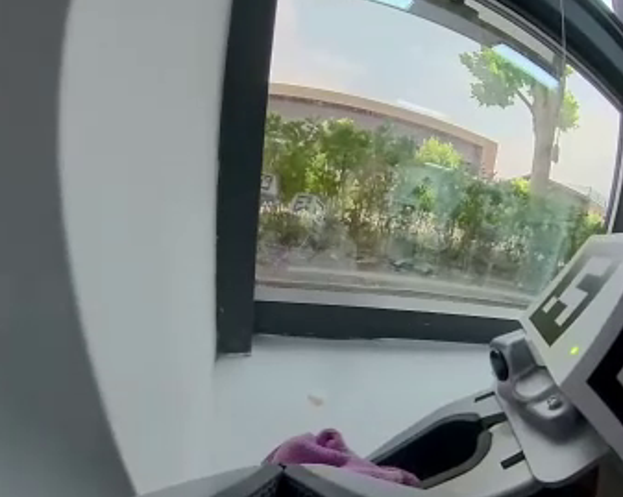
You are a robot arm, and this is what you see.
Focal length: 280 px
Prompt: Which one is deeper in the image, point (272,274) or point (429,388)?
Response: point (272,274)

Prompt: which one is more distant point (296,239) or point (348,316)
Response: point (296,239)

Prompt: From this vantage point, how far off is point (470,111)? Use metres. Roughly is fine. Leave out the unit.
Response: 0.47

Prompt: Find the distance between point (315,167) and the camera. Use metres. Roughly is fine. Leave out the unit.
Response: 0.44

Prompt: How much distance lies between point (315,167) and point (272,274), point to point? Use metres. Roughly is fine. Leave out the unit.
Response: 0.18

